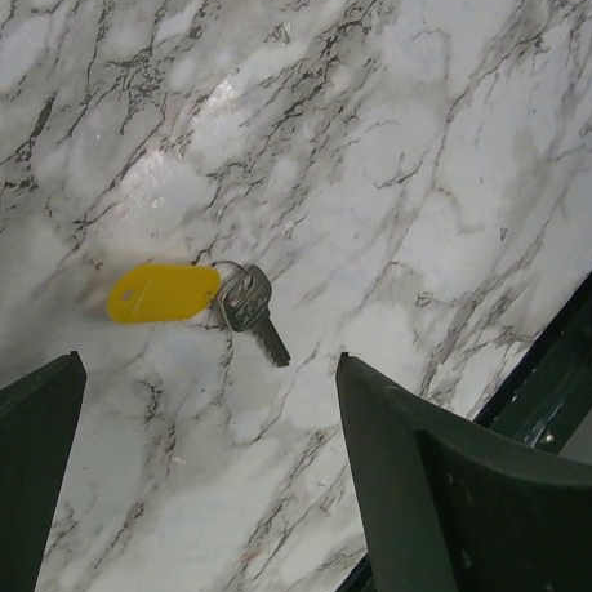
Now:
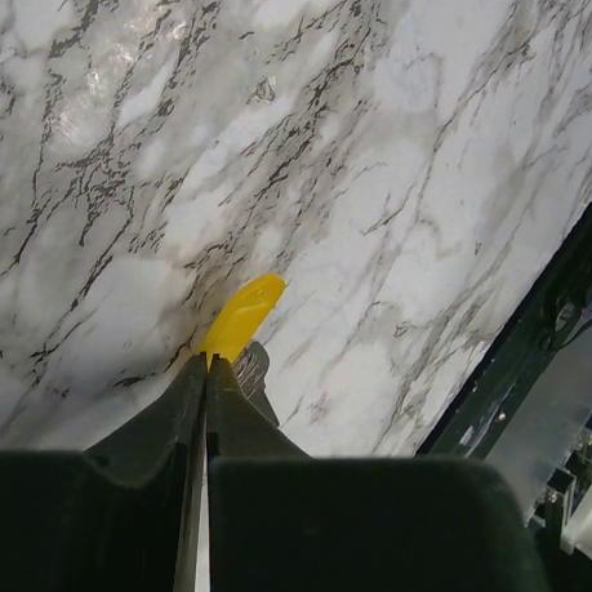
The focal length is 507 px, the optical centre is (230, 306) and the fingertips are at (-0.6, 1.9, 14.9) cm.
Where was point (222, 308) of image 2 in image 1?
[240, 225]
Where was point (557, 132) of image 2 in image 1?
[585, 131]
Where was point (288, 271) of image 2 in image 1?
[303, 205]
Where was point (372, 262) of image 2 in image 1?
[388, 218]
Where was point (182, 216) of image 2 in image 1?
[207, 128]
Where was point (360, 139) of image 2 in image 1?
[371, 95]
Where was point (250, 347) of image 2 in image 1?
[249, 269]
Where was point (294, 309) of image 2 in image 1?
[310, 245]
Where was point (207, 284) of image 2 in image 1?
[227, 197]
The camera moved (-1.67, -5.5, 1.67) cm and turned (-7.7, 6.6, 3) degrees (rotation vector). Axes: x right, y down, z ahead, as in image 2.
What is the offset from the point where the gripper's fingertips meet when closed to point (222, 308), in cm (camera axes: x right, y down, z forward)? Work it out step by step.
In image 1: (240, 225)
Lens distortion: small
Without the rotation = (240, 225) rotated by (7.7, -6.6, -3) degrees = (175, 154)
Disparity in y = 154 - 308 = -154 px
Pixels from centre = 154 - 306 = -152 px
Depth = (focal length × move down - pixels from centre × move ahead) / disparity = (507 × (-5.5) - (-152) × 1.67) / (-154) = (-2788.5 - (-253.84)) / (-154) = -2534.66 / (-154) = 16.5 cm
Right of the camera = (x - centre x) × depth / focal length = (222 - 230) × 16.5 / 507 = -0.3 cm
Down from the camera = (y - centre y) × depth / focal length = (308 - 306) × 16.5 / 507 = 0.1 cm
From the fingertips = (right, down, depth) - fingertips = (-0.3, 0.1, 16.5) - (-0.6, 1.9, 14.9) = (0.3, -1.8, 1.6) cm
If I closed now, would that point be between the fingertips? no
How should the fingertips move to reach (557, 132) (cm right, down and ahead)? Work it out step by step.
In image 1: (585, 131)
Lens distortion: small
Without the rotation = (585, 131) rotated by (7.7, -6.6, -3) degrees = (510, 49)
Disparity in y = 49 - 132 = -83 px
Pixels from centre = 49 - 306 = -257 px
Depth = (focal length × move down - pixels from centre × move ahead) / disparity = (507 × (-5.5) - (-257) × 1.67) / (-83) = (-2788.5 - (-429.19)) / (-83) = -2359.31 / (-83) = 28.4 cm
Right of the camera ≈ 18.6 cm
Down from the camera ≈ -9.9 cm
From the fingertips = (right, down, depth) - fingertips = (18.6, -9.9, 28.4) - (-0.6, 1.9, 14.9) = (19.2, -11.8, 13.5) cm
If I closed now, would that point be between the fingertips? no
